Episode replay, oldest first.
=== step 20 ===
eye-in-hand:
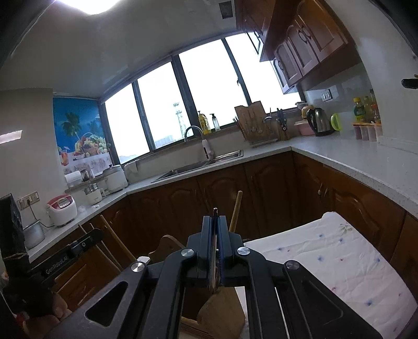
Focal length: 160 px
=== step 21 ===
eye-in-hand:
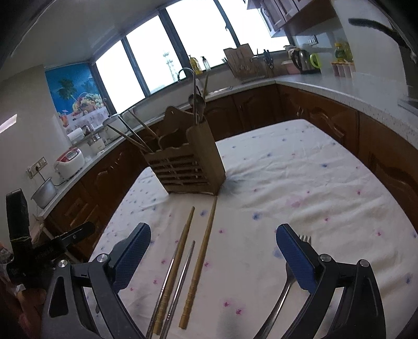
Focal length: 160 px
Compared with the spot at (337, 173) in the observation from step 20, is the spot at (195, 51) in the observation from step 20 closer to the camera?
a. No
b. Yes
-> a. No
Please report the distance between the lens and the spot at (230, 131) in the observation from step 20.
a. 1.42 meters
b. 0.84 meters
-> a. 1.42 meters
